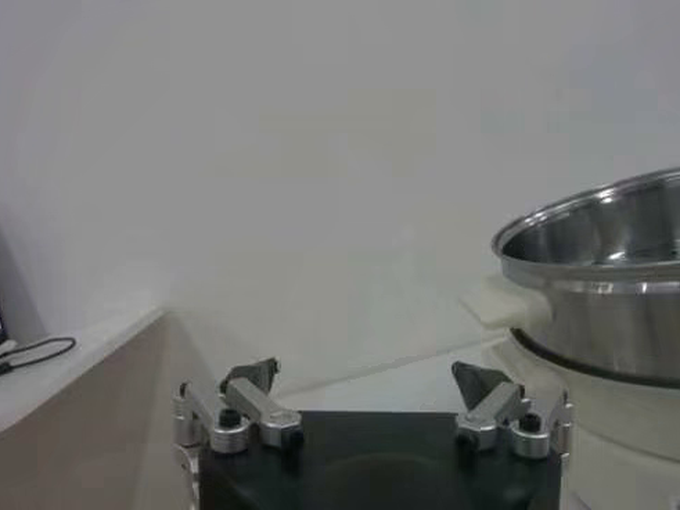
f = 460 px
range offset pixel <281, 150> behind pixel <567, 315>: 395 mm
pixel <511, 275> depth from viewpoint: 345 mm
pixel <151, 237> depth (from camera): 732 mm
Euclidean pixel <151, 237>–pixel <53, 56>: 306 mm
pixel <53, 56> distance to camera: 694 mm
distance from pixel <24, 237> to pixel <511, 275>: 763 mm
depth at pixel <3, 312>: 768 mm
